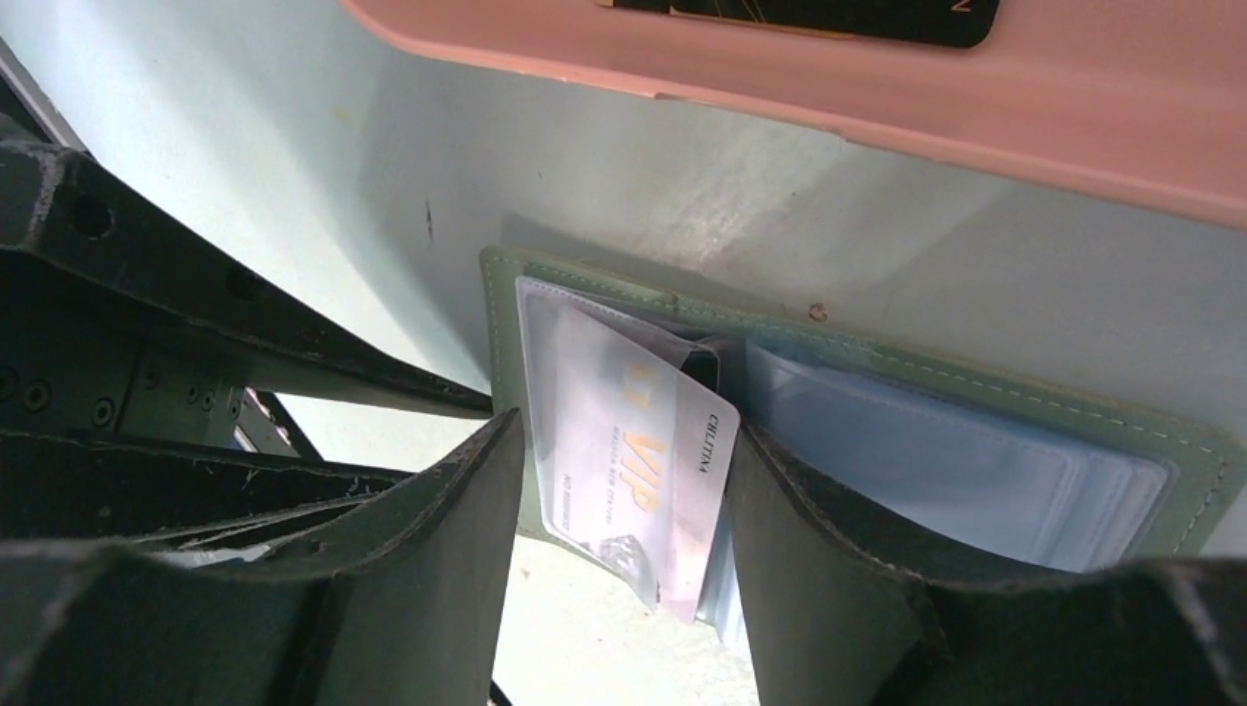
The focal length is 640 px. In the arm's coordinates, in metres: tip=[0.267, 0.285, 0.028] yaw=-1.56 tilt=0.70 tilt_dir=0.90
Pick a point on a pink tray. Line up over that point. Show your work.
Pink tray: at (1093, 103)
Going straight down, the gripper lands at: (642, 407)
Gap right in the picture ≈ 0.073 m
Gap up in the picture ≈ 0.074 m
Picture right, in the arm's axes = (cos(yaw), sin(yaw)) = (cos(-1.56), sin(-1.56)) = (0.011, -1.000)
Picture up, in the arm's axes = (-sin(yaw), cos(yaw)) = (1.000, 0.011)
Move = gap right * picture right + gap up * picture up = 0.073 * (0.011, -1.000) + 0.074 * (1.000, 0.011) = (0.075, -0.072) m
Goal = tip + move = (0.267, 0.285) + (0.075, -0.072) = (0.342, 0.213) m
Distance to move = sqrt(0.075^2 + (-0.072)^2) = 0.104 m
Lined up to begin with (within 0.02 m)? 0.104 >= 0.02, so no
